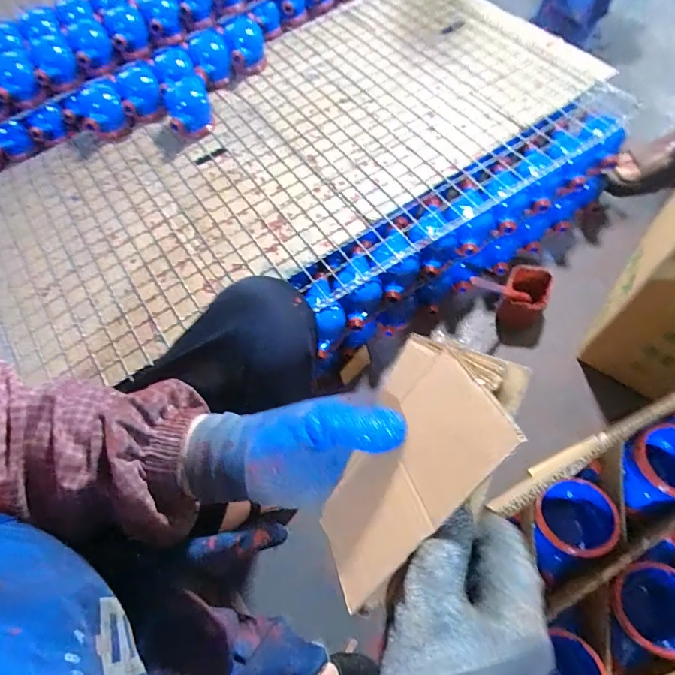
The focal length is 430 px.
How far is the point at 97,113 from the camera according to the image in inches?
33.74

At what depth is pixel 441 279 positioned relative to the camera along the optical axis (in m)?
0.838

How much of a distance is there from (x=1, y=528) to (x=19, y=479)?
44 millimetres

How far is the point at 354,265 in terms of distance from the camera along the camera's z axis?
72.7 centimetres

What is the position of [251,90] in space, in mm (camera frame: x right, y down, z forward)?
(-186, -528, 930)

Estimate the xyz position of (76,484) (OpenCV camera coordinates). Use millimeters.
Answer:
(-180, 102, 289)

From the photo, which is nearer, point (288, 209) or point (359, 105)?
point (288, 209)

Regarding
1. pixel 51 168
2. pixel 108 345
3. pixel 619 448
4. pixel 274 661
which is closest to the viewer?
pixel 274 661

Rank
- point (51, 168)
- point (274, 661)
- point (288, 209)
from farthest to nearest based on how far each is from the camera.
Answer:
point (51, 168)
point (288, 209)
point (274, 661)

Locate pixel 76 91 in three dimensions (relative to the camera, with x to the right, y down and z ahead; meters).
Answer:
(-0.536, -0.505, 0.886)

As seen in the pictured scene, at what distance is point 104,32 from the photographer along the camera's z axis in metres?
0.907

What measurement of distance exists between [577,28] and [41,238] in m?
1.352

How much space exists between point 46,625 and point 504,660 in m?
0.231

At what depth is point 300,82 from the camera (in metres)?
0.950

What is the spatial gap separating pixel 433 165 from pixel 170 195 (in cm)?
50.0

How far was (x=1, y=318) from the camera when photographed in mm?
712

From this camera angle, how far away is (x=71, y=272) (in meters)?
0.748

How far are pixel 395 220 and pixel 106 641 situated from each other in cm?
71.0

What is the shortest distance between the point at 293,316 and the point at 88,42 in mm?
924

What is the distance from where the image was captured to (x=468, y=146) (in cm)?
84.0

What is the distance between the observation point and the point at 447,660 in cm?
18.0

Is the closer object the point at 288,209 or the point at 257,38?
the point at 288,209

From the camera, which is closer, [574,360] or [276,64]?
[574,360]
